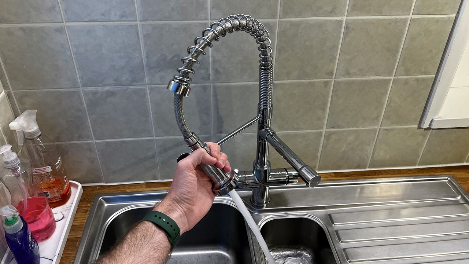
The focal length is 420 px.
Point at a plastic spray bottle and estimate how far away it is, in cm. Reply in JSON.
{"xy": [43, 158], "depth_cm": 103.5}
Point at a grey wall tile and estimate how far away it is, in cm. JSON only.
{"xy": [58, 113], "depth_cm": 103.3}
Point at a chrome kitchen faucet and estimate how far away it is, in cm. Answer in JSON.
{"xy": [263, 116], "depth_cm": 97.5}
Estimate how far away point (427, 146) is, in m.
1.21
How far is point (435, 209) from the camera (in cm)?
112.3
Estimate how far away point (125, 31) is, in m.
0.95
